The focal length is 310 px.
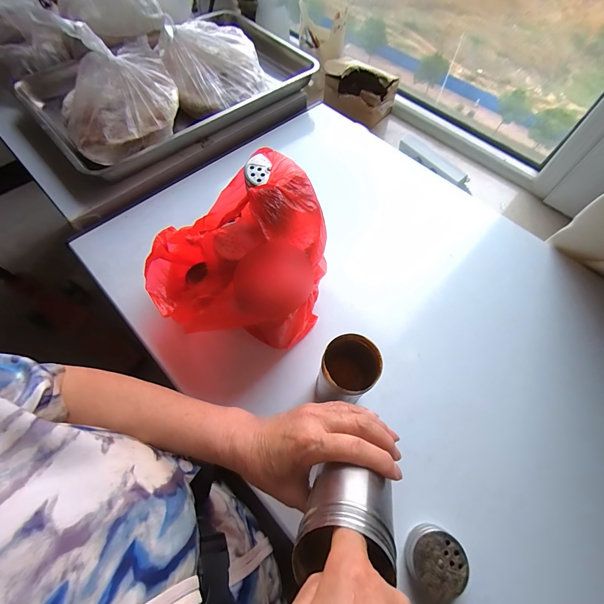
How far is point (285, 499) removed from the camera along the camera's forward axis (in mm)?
264

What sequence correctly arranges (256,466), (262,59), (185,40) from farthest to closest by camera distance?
(262,59)
(185,40)
(256,466)

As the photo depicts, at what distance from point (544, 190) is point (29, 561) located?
999 millimetres

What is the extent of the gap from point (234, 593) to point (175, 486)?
122mm

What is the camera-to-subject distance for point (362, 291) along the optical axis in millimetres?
734

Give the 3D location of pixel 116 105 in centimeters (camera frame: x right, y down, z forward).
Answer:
(-34.4, -36.5, 57.1)

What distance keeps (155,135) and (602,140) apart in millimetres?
865

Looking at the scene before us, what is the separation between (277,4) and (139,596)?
3.905 feet

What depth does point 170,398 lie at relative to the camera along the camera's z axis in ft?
1.030

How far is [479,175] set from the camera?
2.637 ft

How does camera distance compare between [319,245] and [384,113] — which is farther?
[384,113]

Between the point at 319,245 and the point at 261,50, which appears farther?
the point at 261,50

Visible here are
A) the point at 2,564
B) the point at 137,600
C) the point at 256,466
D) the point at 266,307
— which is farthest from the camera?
the point at 266,307

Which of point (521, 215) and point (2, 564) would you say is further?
point (521, 215)

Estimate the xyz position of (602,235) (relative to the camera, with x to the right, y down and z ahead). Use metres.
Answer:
(0.493, -0.110, 0.504)

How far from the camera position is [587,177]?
0.644m

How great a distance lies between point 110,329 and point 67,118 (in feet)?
3.607

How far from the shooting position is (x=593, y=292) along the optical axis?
22.78 inches

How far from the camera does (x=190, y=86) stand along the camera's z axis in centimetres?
63.4

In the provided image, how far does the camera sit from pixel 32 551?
163mm

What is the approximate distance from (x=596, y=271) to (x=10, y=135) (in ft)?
4.006

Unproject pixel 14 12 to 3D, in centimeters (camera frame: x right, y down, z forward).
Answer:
(-61.2, -61.6, 65.4)

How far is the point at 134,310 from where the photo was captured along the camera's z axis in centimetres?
53.6
